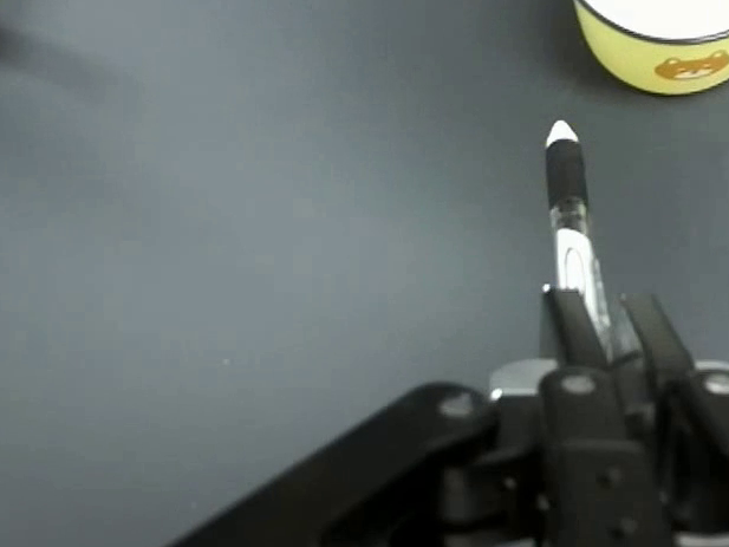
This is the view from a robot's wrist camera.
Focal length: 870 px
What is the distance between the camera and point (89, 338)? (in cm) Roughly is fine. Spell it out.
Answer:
Forty-six centimetres
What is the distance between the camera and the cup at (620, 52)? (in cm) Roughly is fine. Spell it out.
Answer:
Thirty-four centimetres
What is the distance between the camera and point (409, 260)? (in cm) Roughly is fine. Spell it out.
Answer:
Forty-one centimetres
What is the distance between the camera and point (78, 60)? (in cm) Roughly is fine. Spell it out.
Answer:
Forty-eight centimetres
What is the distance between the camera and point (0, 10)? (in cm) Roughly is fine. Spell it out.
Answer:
Fifty centimetres
